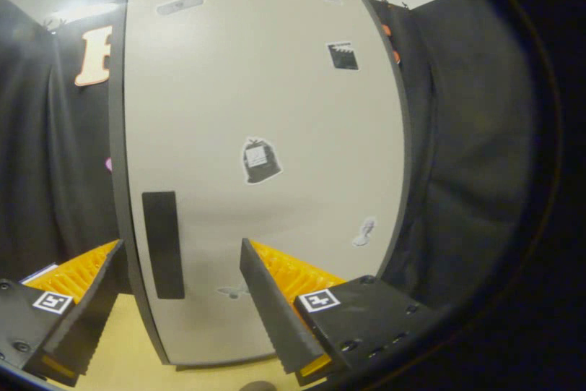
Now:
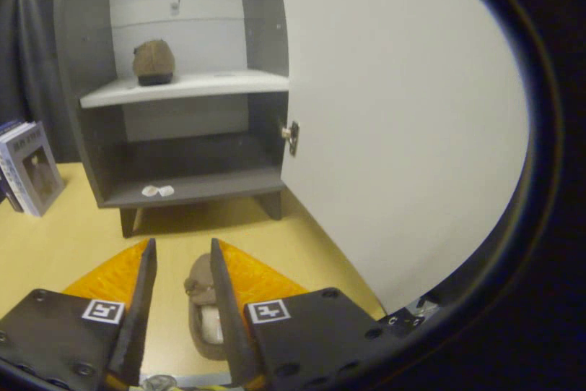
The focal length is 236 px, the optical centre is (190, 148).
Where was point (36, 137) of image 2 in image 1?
hidden
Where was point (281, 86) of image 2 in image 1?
hidden
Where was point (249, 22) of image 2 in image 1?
hidden
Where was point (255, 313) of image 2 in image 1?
on the gripper
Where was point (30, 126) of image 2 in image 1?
hidden
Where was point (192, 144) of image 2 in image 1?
hidden
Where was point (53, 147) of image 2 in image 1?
hidden
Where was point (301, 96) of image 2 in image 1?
hidden
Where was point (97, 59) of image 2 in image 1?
hidden
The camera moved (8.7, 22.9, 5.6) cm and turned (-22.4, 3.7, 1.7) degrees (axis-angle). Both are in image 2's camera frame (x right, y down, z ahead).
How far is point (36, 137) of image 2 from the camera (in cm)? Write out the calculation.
Match in image 1: hidden, so can't triangulate
Depth by eye ≈ 51.4 cm
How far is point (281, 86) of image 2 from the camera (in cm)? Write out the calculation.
Match in image 1: hidden, so can't triangulate
Depth by eye ≈ 32.5 cm
